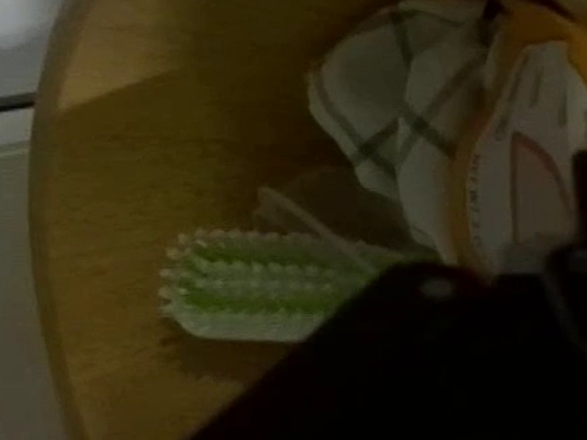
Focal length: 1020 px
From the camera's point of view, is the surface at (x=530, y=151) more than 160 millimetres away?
yep

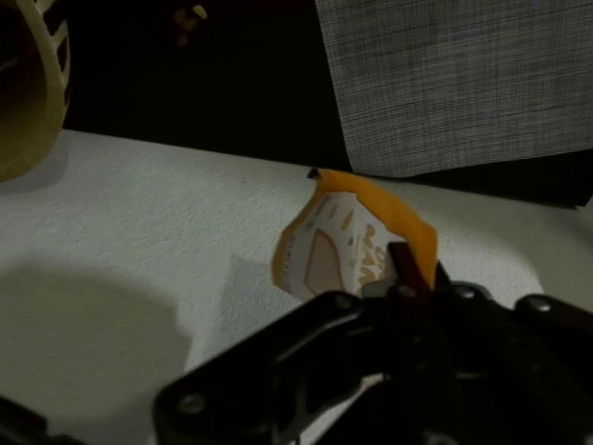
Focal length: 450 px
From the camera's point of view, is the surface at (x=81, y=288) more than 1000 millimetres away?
nope

